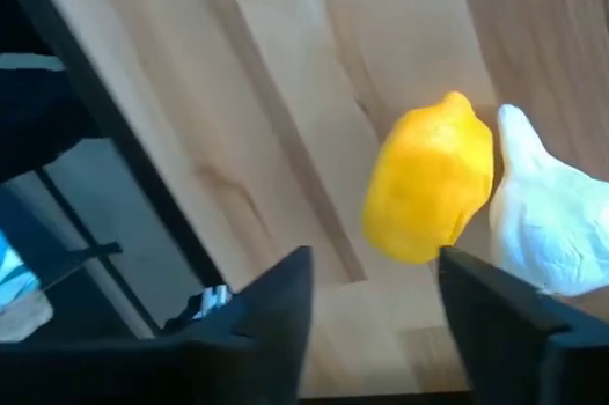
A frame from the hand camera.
<question>Lateral offset, tool tip to the yellow lemon at (430, 179)? (Unit: cm) Digits only. Positive means right.</question>
<answer>1.7</answer>
<question>teleop check: sideways distance from claw to the white garlic bulb at (572, 221)? (Unit: cm) Digits only. Use signs: + is right.</question>
<answer>5.6</answer>
<question>In the wrist cam, what up/down offset separates the end effector's pointing axis from the white garlic bulb at (572, 221)? (Unit: cm) Digits only. Use signs: + is up.</question>
<answer>1.0</answer>
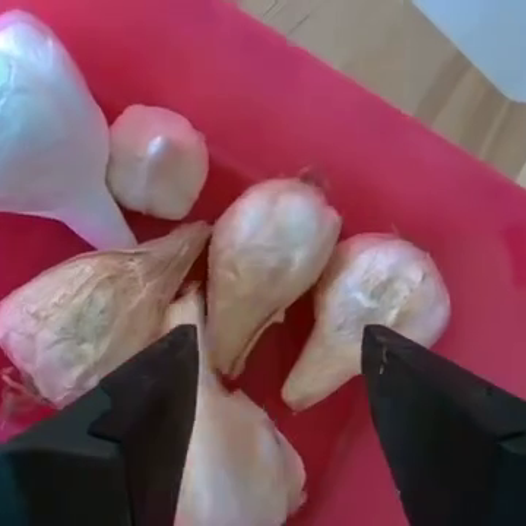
<question>Lateral offset, tool tip to the lowest garlic bulb at (212, 440)? (Unit: cm) Digits only. Use signs: + is right.</question>
<answer>-1.8</answer>
<question>In the wrist cam, what up/down offset separates the end effector's pointing axis from the lowest garlic bulb at (212, 440)? (Unit: cm) Digits only. Positive means up.</question>
<answer>-3.0</answer>
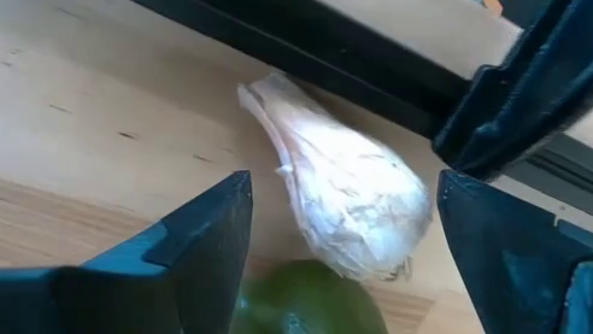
<question>Lateral offset, tool tip to the green fruit? (Unit: cm) Digits only. Use signs: + is right.</question>
<answer>-1.3</answer>
<question>In the wrist cam, what up/down offset separates the end effector's pointing axis from the green fruit? (Unit: cm) Digits only. Use signs: + is up.</question>
<answer>-3.9</answer>
